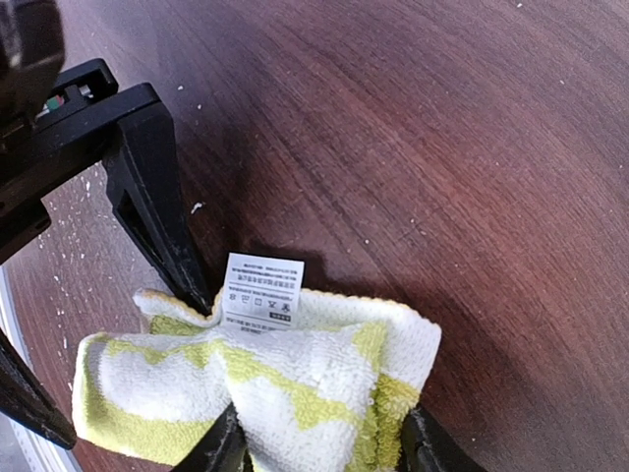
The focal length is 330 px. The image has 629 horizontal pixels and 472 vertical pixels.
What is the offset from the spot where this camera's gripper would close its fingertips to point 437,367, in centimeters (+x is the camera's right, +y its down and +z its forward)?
(3.7, -1.1, 0.7)

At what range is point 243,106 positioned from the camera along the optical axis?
0.441 feet

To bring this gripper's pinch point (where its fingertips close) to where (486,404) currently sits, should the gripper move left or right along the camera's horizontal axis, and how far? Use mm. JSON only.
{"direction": "right", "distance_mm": 54}

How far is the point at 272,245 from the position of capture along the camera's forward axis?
0.124 meters

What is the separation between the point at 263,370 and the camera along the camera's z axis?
7.7 cm

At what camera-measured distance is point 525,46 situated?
0.094 meters

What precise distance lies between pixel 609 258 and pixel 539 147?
45 millimetres

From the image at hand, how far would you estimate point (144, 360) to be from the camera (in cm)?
9.6

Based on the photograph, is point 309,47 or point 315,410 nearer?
point 315,410

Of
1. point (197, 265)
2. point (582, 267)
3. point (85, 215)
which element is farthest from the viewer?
point (85, 215)

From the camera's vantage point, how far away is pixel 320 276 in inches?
4.57

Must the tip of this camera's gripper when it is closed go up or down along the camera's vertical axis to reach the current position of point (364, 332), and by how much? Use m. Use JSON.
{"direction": "up", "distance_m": 0.029}

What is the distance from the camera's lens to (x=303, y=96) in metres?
0.124

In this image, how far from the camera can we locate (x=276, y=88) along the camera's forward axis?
0.129 metres

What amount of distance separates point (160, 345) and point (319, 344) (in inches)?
2.35

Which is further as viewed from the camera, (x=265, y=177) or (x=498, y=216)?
(x=265, y=177)

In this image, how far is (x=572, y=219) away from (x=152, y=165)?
138mm

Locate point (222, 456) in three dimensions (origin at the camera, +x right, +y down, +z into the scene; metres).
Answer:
(-0.022, 0.050, 0.061)

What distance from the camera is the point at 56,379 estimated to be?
18.6 cm

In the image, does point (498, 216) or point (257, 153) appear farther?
point (257, 153)

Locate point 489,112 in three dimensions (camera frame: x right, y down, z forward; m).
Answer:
(0.058, -0.041, 0.099)

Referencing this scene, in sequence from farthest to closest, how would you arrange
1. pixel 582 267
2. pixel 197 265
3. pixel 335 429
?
1. pixel 197 265
2. pixel 582 267
3. pixel 335 429

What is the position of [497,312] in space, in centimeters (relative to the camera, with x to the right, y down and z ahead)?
(5.7, 2.5, 9.4)

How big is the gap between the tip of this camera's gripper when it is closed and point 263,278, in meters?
0.049

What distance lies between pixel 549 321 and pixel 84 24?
0.398 metres

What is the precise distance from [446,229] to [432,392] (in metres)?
0.055

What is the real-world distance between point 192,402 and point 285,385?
3.5 cm
